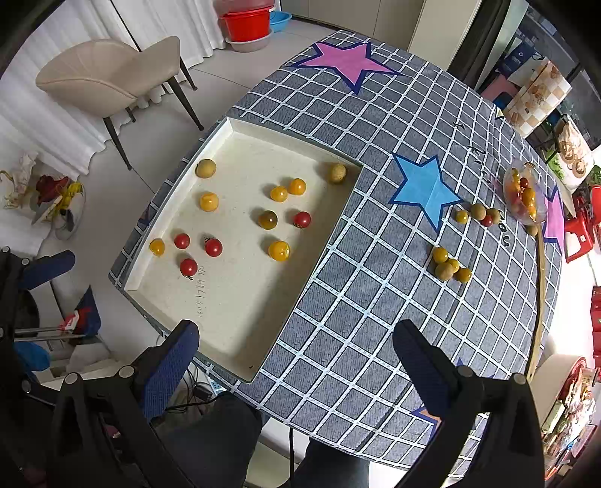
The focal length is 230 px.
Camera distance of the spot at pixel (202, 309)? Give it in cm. 26.7 centimetres from the camera.
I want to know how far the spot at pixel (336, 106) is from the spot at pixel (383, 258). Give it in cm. About 25.8 centimetres, straight-line.
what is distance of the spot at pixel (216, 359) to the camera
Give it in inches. It's 9.7 inches away.
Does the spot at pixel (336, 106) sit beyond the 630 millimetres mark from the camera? nope
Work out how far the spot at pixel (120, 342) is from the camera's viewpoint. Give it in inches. It's roughly 31.7 inches from the lens.
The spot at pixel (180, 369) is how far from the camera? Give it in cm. The depth is 8.3 centimetres.
